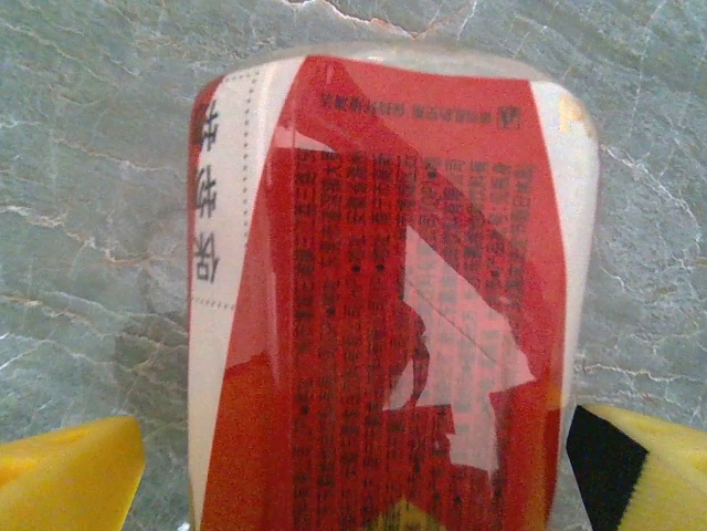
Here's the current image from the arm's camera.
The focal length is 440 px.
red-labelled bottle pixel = (387, 310)
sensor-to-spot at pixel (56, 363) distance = 0.113 metres.
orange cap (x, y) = Orange cap not visible.
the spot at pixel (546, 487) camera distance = 0.064 metres.
